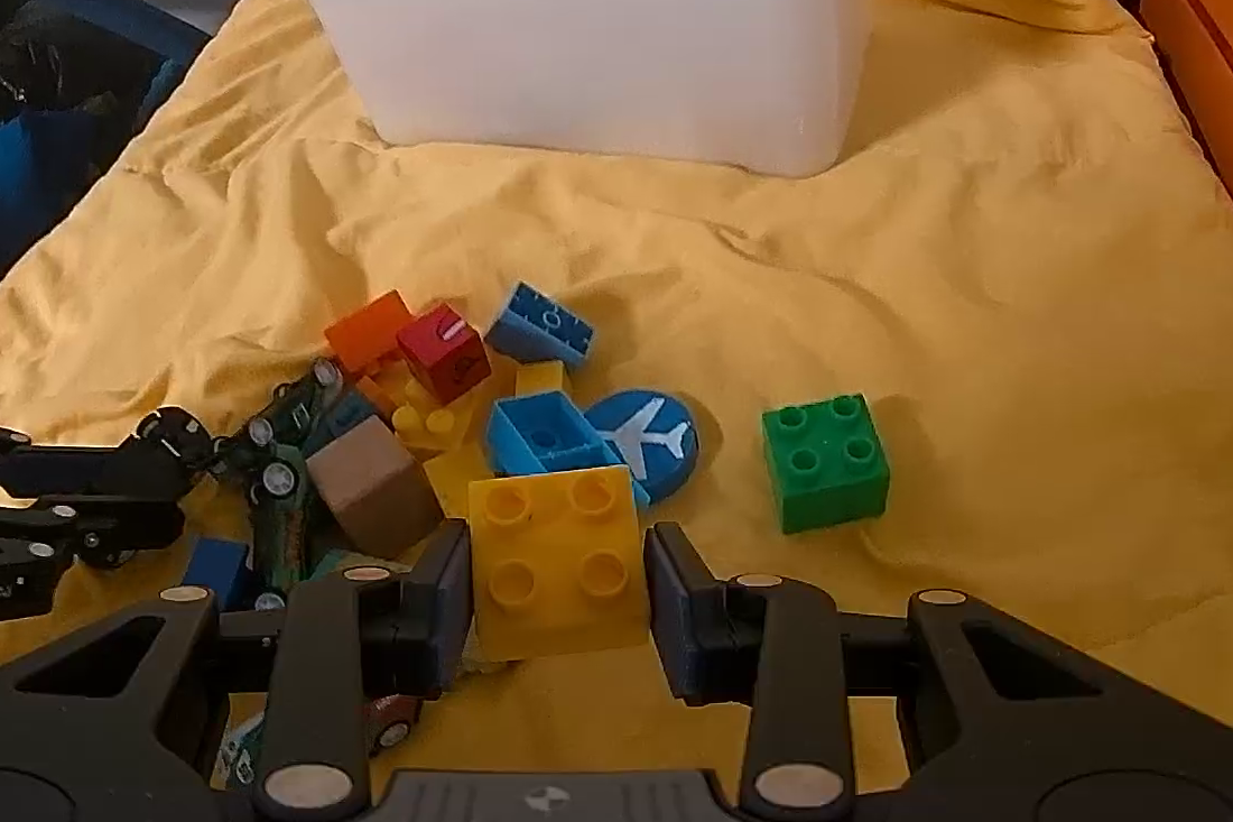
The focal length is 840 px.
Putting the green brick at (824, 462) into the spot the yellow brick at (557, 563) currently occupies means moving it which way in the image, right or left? Left
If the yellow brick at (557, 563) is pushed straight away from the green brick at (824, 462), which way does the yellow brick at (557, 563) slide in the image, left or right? Left
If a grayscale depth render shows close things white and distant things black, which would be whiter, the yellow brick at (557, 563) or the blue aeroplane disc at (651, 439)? The yellow brick
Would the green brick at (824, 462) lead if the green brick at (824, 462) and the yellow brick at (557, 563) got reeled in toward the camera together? No
